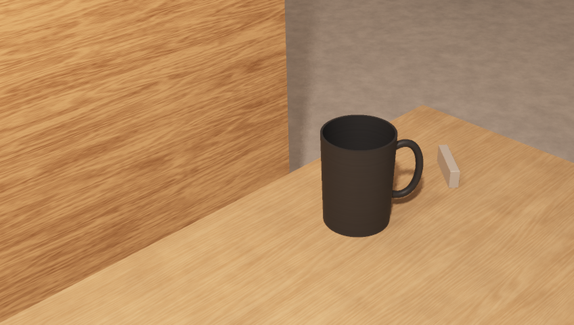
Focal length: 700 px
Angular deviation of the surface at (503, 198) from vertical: 90°
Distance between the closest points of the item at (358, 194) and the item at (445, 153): 7.5 cm
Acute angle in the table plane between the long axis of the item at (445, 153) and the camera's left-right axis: 88°
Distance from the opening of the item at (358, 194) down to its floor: 12.5 cm
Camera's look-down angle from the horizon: 31°
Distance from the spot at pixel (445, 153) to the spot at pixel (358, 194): 21.4 cm
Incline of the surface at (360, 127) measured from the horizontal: 89°
